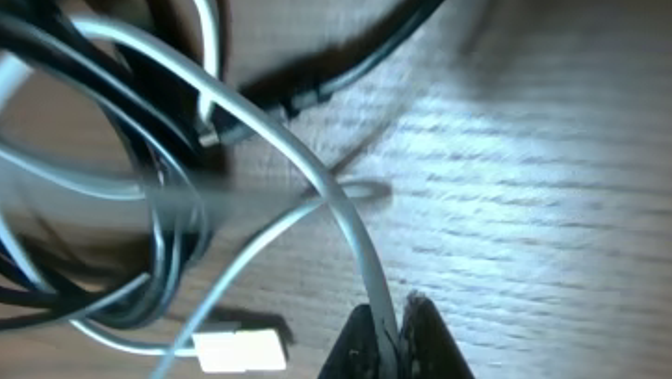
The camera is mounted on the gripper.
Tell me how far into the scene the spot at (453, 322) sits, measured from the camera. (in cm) 15.2 centimetres from the camera.
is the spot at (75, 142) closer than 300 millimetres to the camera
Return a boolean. True
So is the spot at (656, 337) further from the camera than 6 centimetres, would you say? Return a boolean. True
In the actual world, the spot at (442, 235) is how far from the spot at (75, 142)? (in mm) Roughly 95 millimetres in a straight line.
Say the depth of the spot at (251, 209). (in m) Close to 0.151 metres.
